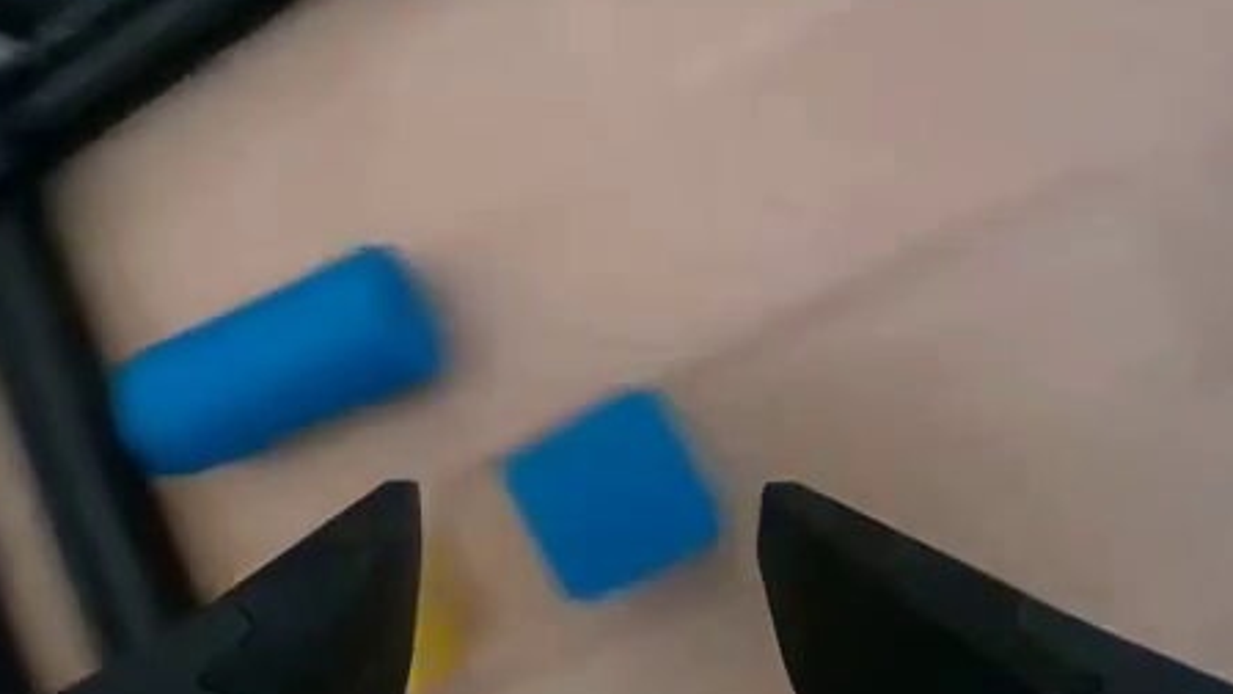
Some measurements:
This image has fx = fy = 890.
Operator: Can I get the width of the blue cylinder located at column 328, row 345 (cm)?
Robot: 2.7
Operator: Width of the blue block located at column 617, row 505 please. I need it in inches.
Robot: 1.2
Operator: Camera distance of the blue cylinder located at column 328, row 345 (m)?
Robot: 0.171
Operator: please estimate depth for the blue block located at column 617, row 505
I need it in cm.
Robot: 15.0
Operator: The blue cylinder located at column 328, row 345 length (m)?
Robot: 0.068
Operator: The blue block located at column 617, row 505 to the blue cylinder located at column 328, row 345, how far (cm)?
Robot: 6.3
